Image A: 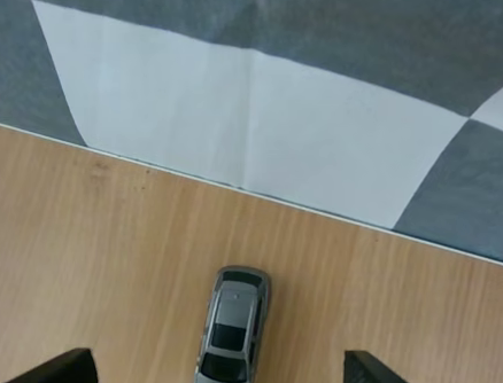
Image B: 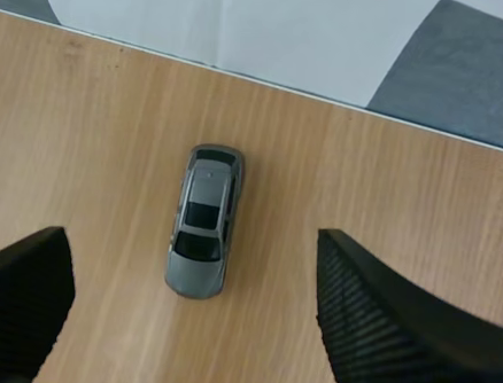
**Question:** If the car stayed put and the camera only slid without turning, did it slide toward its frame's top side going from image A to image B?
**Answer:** no

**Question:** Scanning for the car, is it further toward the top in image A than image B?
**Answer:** no

